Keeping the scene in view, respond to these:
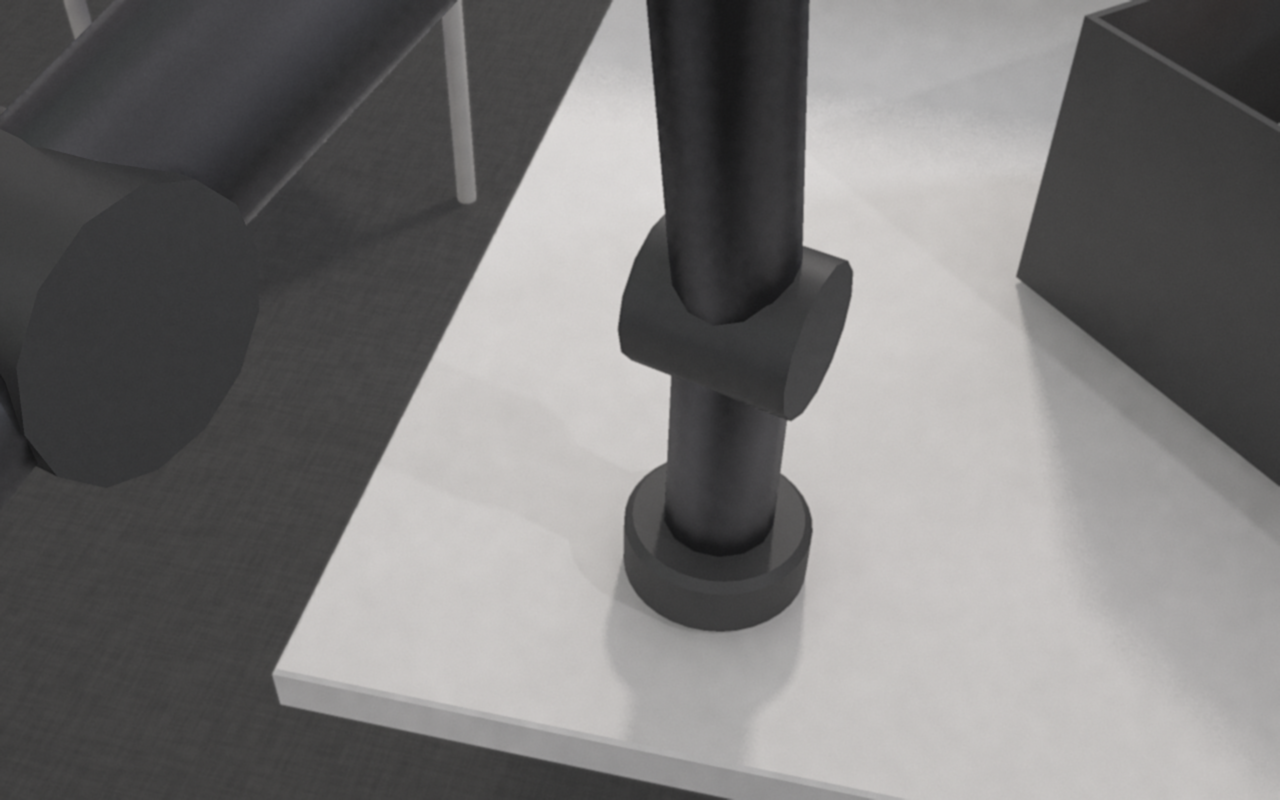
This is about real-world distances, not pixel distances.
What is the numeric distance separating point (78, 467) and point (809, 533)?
40.6 centimetres

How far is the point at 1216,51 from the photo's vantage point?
30.68 inches

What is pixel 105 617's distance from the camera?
1.518 meters

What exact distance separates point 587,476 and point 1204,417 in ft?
1.076

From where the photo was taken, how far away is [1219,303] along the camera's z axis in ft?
2.274

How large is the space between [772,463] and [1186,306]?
0.882 feet

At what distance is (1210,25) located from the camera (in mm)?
761

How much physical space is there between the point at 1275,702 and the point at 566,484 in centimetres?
34.2

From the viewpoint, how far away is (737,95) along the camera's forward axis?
0.429 metres

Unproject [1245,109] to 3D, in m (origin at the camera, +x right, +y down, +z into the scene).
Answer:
(0.282, -0.135, 0.642)

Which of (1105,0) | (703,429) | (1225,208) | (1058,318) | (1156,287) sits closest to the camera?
(703,429)

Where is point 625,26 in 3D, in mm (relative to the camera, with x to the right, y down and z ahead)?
(-11, -282, 1038)

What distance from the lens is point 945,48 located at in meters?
1.024

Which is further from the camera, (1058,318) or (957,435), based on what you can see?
(1058,318)

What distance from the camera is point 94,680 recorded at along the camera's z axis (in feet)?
4.785

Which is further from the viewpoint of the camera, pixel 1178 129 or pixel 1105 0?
pixel 1105 0

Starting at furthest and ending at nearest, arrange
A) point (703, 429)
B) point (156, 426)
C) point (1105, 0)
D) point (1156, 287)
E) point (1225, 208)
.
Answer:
1. point (1105, 0)
2. point (1156, 287)
3. point (1225, 208)
4. point (703, 429)
5. point (156, 426)

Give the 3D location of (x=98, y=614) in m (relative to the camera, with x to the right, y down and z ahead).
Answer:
(-0.598, 0.237, 1.521)

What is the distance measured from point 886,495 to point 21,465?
49.5 cm

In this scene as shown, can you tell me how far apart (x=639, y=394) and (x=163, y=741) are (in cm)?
89.3

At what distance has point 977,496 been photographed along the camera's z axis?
0.696 meters

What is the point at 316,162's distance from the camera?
2166 millimetres
